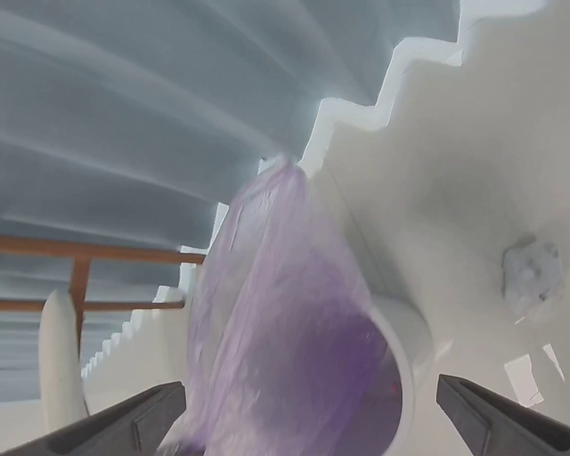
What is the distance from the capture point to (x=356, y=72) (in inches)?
18.87

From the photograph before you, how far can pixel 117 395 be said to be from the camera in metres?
1.119

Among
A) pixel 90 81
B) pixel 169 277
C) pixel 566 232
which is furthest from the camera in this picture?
pixel 169 277

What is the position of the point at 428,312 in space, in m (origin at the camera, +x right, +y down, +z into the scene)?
(0.245, 0.143, 0.423)

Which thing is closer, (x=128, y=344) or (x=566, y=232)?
(x=566, y=232)

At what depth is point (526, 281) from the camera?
0.977ft

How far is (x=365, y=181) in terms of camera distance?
534 mm

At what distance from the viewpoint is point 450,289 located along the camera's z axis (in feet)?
1.331

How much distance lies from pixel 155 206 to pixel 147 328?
58.2 cm

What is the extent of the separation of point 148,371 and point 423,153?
3.773 ft

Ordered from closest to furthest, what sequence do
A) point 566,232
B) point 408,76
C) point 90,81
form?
1. point 566,232
2. point 90,81
3. point 408,76

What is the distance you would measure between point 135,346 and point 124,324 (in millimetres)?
154

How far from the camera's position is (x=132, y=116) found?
46.8cm

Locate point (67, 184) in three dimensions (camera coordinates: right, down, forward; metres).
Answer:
(-0.455, -0.098, 0.502)

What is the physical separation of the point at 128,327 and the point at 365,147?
1.188 m

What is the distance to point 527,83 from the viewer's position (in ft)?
1.188

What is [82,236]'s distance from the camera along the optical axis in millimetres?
580

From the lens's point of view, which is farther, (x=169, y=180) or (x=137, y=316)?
(x=137, y=316)

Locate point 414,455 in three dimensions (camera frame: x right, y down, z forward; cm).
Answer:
(21.1, 37.9, 34.2)

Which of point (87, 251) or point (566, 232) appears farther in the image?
point (87, 251)

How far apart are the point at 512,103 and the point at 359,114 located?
0.310 metres

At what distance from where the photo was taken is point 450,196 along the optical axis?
1.418 feet

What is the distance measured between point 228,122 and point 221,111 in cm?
2.7
